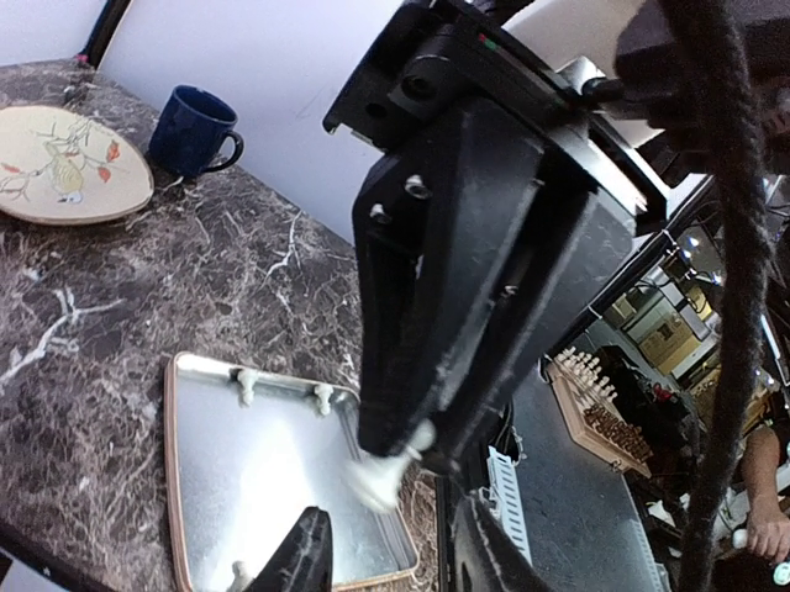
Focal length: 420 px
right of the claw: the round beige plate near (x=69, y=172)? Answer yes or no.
no
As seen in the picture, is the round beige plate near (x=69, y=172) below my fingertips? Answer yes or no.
No.
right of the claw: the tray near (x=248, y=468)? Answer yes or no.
no
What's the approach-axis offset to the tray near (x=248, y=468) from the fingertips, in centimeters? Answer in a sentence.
The forward distance from the fingertips along the gripper's pointing direction to the tray near (x=248, y=468) is 12.5 centimeters.
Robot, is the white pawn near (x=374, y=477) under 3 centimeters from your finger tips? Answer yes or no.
yes
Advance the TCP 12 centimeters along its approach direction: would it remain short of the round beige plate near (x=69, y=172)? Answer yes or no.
yes
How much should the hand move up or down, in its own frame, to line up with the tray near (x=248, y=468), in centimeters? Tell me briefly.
Go 12.0 centimeters down.
